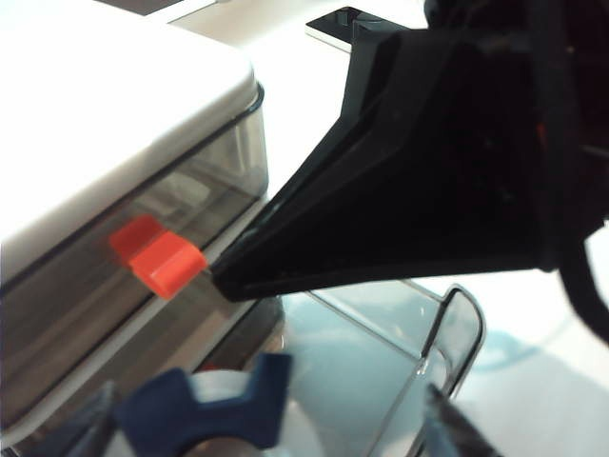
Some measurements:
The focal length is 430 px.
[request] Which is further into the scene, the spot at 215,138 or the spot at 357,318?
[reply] spot at 357,318
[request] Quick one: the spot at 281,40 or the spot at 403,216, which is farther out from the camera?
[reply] spot at 281,40
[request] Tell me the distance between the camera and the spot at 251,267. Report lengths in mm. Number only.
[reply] 113
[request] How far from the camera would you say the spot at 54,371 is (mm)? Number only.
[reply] 130
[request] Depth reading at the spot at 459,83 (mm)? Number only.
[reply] 92
